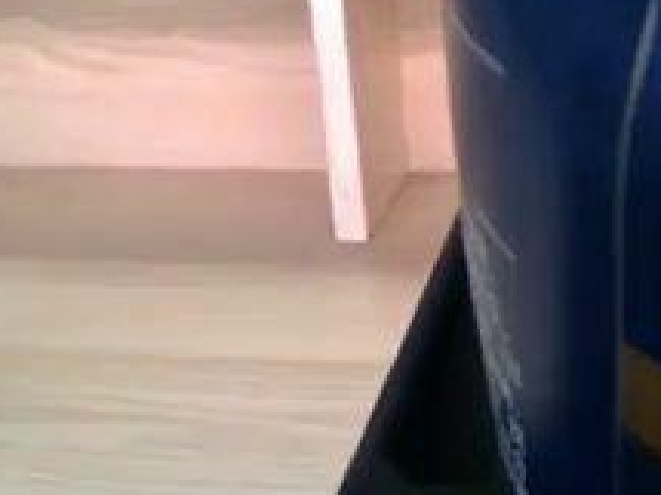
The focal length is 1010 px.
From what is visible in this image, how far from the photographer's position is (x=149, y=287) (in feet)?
1.833

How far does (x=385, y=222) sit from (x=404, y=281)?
0.223ft

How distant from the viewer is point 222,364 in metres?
0.481

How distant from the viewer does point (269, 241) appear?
23.09 inches

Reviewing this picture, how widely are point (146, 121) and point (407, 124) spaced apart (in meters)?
0.185

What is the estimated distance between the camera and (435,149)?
0.617m

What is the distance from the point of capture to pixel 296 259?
563 millimetres

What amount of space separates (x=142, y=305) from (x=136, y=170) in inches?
7.08

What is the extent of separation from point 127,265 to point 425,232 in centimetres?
16.1

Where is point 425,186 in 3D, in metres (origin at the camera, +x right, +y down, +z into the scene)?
(0.059, -0.037, 0.613)

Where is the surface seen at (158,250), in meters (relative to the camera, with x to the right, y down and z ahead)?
(-0.090, 0.001, 0.594)

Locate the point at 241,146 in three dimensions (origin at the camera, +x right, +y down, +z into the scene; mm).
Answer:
(-54, -66, 685)

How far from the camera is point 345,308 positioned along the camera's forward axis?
0.508m

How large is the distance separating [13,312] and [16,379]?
66 millimetres

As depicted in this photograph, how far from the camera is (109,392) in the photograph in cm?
47.5

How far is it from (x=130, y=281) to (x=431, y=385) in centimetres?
49.2

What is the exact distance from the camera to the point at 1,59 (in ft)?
2.357

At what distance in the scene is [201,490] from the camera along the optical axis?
40.6 centimetres
